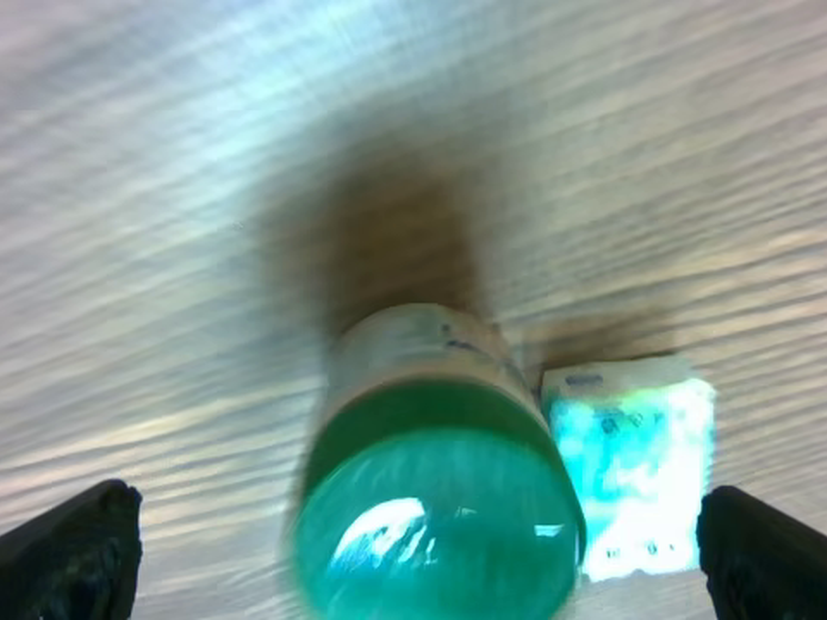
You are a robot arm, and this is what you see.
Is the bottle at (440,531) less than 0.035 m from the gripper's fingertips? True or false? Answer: true
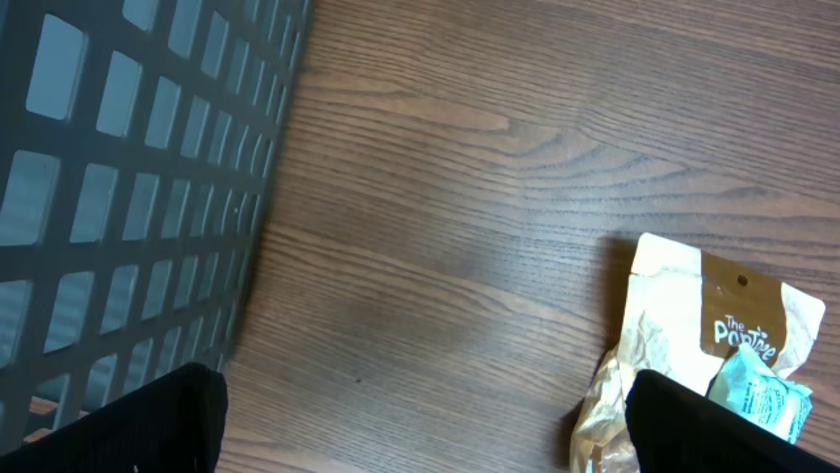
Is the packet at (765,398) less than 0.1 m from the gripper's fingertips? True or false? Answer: false
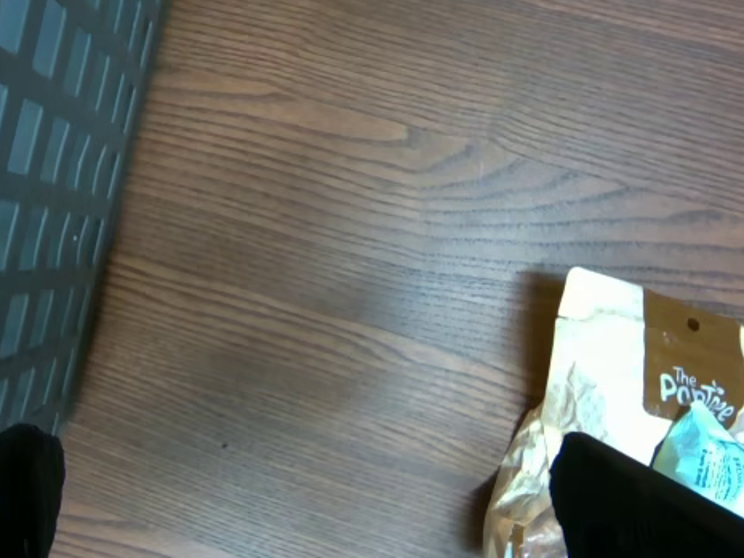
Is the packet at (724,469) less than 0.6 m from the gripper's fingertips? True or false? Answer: true
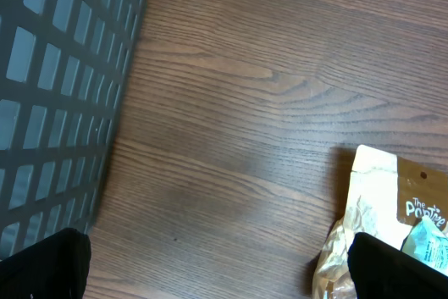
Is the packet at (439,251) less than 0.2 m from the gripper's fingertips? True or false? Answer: false
